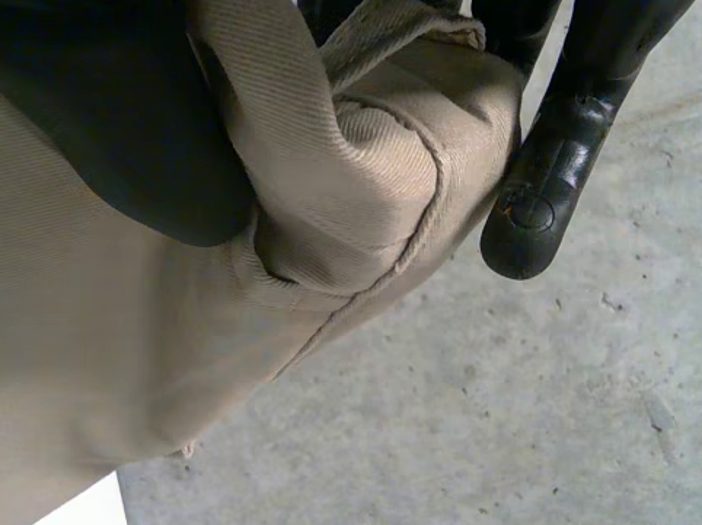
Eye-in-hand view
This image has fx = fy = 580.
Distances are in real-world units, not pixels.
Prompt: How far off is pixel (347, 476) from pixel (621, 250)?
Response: About 38.2 cm

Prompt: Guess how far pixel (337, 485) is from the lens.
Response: About 60.7 cm

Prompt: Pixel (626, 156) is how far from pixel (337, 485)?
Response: About 48.1 cm

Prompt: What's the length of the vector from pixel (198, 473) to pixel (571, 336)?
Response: About 42.9 cm

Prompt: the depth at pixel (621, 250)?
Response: About 62.3 cm

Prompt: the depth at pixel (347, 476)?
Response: About 60.8 cm

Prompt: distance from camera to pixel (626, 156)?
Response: About 64.2 cm

